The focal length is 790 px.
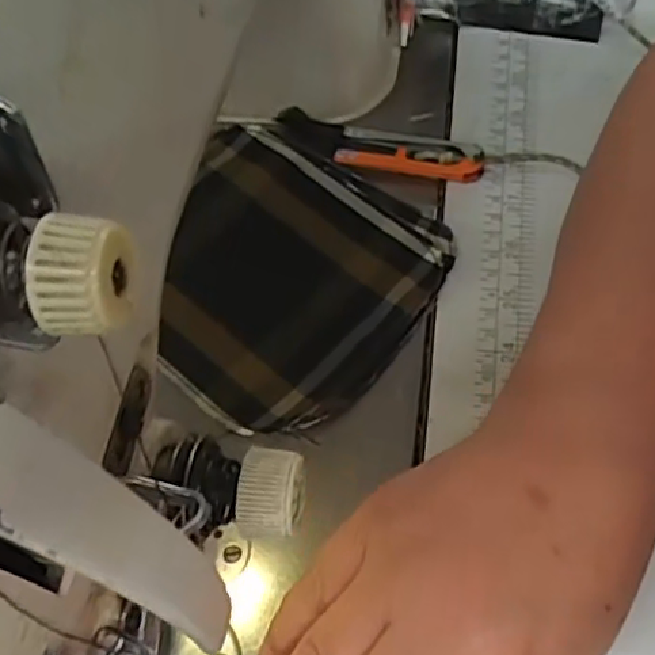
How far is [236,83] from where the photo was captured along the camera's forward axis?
14.79 inches

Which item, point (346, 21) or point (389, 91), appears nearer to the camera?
point (346, 21)

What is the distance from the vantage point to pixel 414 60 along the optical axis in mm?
404

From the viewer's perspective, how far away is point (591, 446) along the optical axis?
0.775 feet

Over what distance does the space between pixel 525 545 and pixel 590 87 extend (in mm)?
250

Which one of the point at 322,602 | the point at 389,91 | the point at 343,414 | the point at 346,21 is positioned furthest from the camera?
the point at 389,91

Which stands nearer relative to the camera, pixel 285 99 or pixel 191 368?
pixel 191 368

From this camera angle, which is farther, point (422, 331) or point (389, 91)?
point (389, 91)

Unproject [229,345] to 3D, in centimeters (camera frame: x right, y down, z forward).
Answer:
(-4.0, 0.8, 33.4)

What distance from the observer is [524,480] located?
0.758ft

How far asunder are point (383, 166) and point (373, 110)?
39mm

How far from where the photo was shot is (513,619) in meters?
0.21

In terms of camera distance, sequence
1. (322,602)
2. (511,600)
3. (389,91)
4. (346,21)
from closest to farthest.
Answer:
1. (511,600)
2. (322,602)
3. (346,21)
4. (389,91)

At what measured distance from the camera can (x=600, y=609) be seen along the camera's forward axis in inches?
8.55

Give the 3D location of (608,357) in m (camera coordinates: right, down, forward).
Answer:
(0.089, 0.009, 0.244)

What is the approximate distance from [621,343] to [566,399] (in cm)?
2.6

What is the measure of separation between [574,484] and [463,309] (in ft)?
0.37

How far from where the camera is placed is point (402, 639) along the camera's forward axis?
0.22 m

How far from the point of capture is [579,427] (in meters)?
0.24

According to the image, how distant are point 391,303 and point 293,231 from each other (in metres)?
0.06

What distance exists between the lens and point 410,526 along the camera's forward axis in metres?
0.23

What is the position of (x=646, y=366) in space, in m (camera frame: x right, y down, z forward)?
(0.101, 0.012, 0.244)

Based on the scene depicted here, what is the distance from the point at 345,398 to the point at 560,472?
0.342ft
